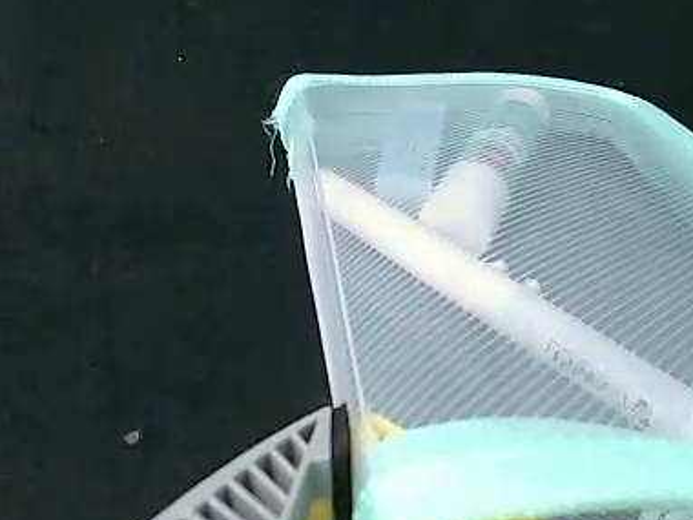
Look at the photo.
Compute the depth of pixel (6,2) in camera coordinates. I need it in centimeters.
approximately 30.9 centimeters
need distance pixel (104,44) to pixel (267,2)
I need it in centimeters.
approximately 6.0 centimeters
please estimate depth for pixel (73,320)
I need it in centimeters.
approximately 27.4 centimeters
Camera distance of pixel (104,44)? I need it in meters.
approximately 0.305 meters
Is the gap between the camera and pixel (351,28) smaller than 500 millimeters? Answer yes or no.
yes
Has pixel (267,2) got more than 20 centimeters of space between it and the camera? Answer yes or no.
yes
